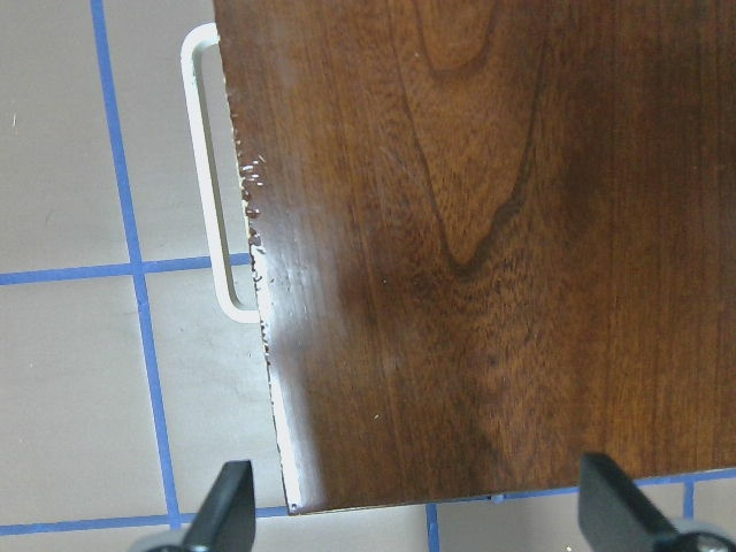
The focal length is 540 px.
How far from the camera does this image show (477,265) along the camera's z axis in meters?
0.24

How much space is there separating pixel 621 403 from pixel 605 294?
2.13 inches

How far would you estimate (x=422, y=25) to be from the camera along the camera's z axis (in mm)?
226

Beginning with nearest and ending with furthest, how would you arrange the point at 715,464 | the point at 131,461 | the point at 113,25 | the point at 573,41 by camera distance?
the point at 573,41 → the point at 715,464 → the point at 113,25 → the point at 131,461

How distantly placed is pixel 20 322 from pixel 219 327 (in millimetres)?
172

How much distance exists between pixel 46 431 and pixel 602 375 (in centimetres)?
47.2

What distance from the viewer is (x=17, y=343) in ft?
1.53

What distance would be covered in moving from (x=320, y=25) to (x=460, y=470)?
0.21 meters

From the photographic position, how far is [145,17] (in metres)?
0.43

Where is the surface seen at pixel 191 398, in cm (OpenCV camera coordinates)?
(-16.4, 10.9, 47.4)

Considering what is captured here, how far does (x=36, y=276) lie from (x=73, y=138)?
0.12 meters

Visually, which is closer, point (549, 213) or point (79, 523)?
point (549, 213)

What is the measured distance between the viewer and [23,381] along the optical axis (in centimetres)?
47.2

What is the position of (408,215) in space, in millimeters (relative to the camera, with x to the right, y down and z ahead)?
(14, -26, 240)

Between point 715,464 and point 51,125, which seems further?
point 51,125

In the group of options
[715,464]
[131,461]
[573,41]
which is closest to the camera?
[573,41]

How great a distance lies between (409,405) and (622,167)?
144 mm

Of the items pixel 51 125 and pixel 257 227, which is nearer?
pixel 257 227

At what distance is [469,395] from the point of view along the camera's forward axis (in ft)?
0.83

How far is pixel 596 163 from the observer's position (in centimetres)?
23.6

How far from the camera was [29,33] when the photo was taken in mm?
432

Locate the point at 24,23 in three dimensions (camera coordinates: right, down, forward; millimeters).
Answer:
(-285, -203, 431)

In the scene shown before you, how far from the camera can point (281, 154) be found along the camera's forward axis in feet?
0.77
